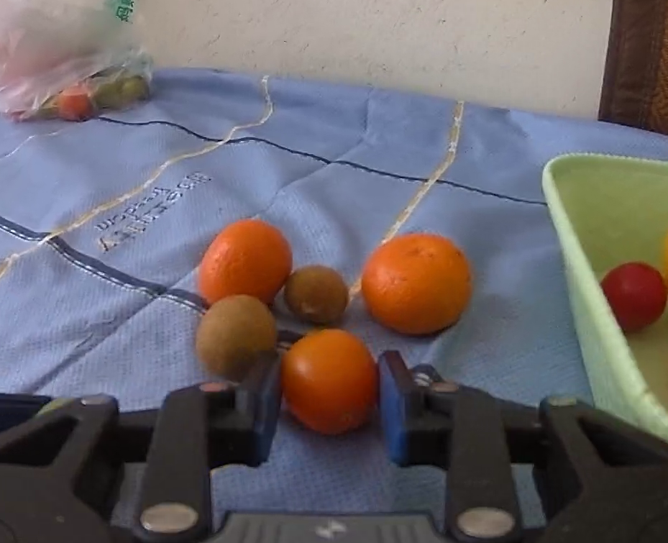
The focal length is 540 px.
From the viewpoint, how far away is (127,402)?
0.172 metres

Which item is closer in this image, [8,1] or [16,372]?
[16,372]

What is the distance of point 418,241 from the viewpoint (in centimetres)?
19.8

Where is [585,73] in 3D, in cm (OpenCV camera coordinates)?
(17.8, -13.7, 32.9)

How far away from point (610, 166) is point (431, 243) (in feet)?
0.317

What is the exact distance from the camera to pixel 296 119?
397 millimetres

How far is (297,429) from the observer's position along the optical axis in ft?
0.534

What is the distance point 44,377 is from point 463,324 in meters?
0.162

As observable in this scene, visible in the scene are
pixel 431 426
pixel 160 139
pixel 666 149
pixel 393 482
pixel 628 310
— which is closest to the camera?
pixel 431 426

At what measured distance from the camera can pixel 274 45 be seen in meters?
0.428

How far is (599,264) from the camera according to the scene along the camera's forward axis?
8.95 inches

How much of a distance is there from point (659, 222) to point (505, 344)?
10.3 centimetres

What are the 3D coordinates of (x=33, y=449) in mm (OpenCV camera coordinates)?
(-47, 29, 72)

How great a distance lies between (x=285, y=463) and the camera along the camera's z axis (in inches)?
6.05

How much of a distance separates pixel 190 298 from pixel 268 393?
0.109m

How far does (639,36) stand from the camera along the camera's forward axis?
11.08 inches

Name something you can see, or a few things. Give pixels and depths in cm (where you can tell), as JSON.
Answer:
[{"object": "green basket", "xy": [576, 236]}, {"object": "small orange fruit", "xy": [330, 379], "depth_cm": 14.3}]

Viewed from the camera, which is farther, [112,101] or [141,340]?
[112,101]
